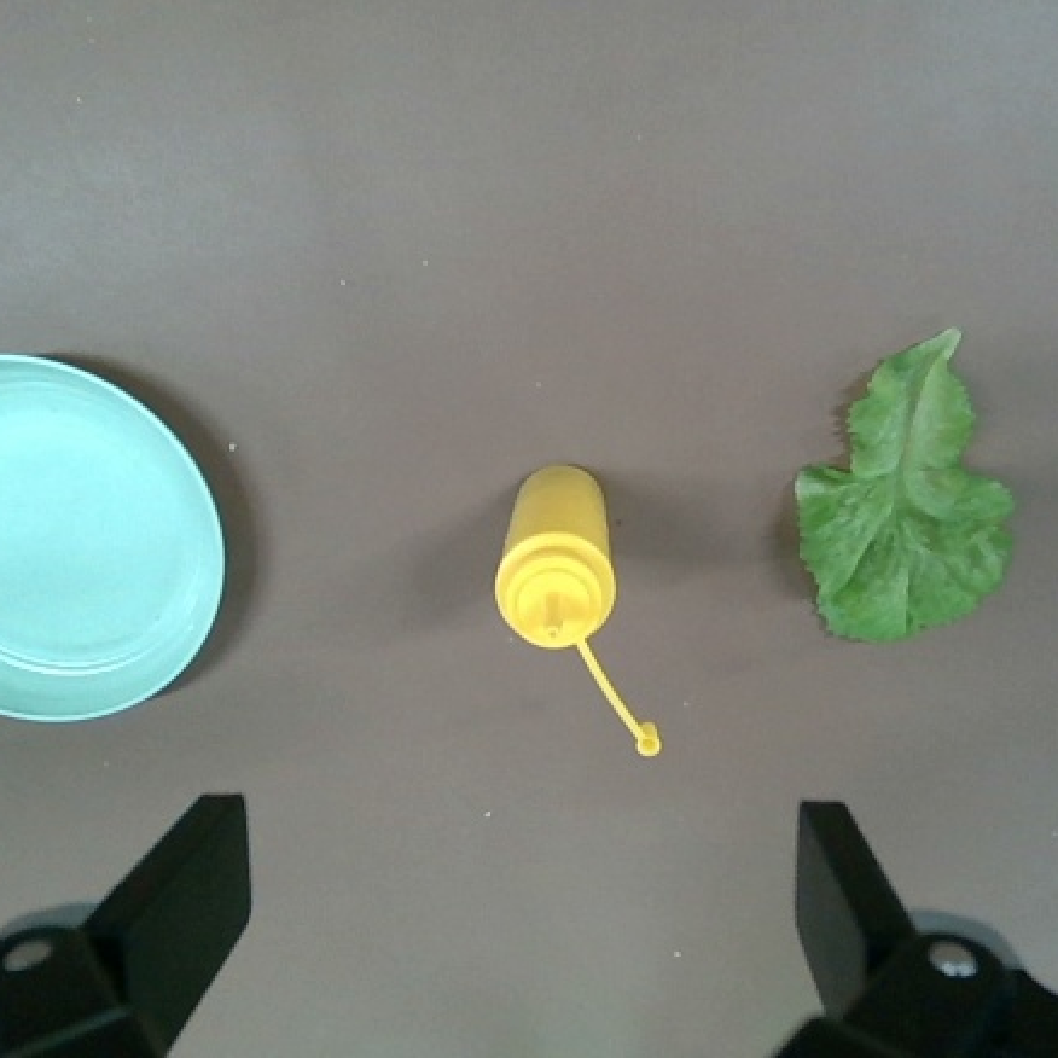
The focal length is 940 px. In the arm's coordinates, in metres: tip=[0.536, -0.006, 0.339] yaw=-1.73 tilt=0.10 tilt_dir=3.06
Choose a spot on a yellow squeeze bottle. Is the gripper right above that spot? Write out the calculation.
Yellow squeeze bottle: pixel (556, 568)
Going straight down, the gripper lands at: (560, 459)
Gap right in the image ~ 0.000 m
Gap up in the image ~ -0.015 m
Image right, in the arm's axes = (cos(yaw), sin(yaw)) = (cos(-1.73), sin(-1.73)) = (-0.159, -0.987)
Image up, in the arm's axes = (-sin(yaw), cos(yaw)) = (0.987, -0.159)
Move = gap right * image right + gap up * image up = 0.000 * (-0.159, -0.987) + (-0.015) * (0.987, -0.159) = (-0.015, 0.002) m
Goal = tip + move = (0.536, -0.006) + (-0.015, 0.002) = (0.521, -0.004) m
Distance to move = sqrt((-0.015)**2 + 0.002**2) = 0.015 m
Lined up (within 0.02 m)? 0.015 < 0.02, so yes
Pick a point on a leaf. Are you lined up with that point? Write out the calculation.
Leaf: pixel (907, 539)
Going straight down, the gripper lands at: (560, 459)
Gap right in the image ~ 0.185 m
Gap up in the image ~ -0.046 m
Image right, in the arm's axes = (cos(yaw), sin(yaw)) = (cos(-1.73), sin(-1.73)) = (-0.159, -0.987)
Image up, in the arm's axes = (-sin(yaw), cos(yaw)) = (0.987, -0.159)
Move = gap right * image right + gap up * image up = 0.185 * (-0.159, -0.987) + (-0.046) * (0.987, -0.159) = (-0.075, -0.175) m
Goal = tip + move = (0.536, -0.006) + (-0.075, -0.175) = (0.461, -0.181) m
Distance to move = sqrt((-0.075)**2 + (-0.175)**2) = 0.190 m
Lined up (within 0.02 m)? 0.190 >= 0.02, so no
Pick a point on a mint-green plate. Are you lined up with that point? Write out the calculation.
Mint-green plate: pixel (25, 527)
Going straight down, the gripper lands at: (560, 459)
Gap right in the image ~ -0.286 m
Gap up in the image ~ -0.033 m
Image right, in the arm's axes = (cos(yaw), sin(yaw)) = (cos(-1.73), sin(-1.73)) = (-0.159, -0.987)
Image up, in the arm's axes = (-sin(yaw), cos(yaw)) = (0.987, -0.159)
Move = gap right * image right + gap up * image up = -0.286 * (-0.159, -0.987) + (-0.033) * (0.987, -0.159) = (0.013, 0.288) m
Goal = tip + move = (0.536, -0.006) + (0.013, 0.288) = (0.549, 0.282) m
Distance to move = sqrt(0.013**2 + 0.288**2) = 0.288 m
Lined up (within 0.02 m)? 0.288 >= 0.02, so no
